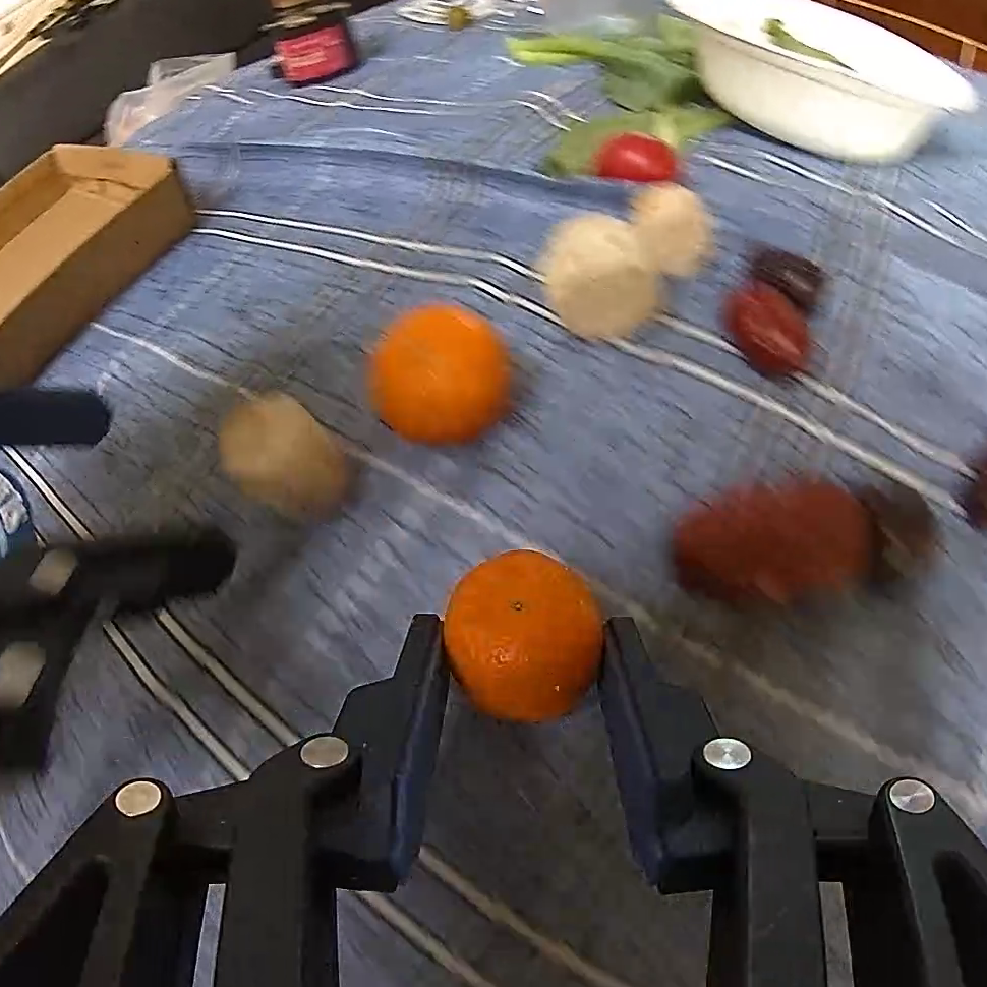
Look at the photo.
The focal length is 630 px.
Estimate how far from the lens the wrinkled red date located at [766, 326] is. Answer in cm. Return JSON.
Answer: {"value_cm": 16}
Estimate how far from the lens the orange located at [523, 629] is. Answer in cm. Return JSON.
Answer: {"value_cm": 10}
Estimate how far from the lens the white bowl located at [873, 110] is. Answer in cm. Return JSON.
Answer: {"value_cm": 19}
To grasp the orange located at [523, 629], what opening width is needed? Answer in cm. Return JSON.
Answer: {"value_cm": 3}
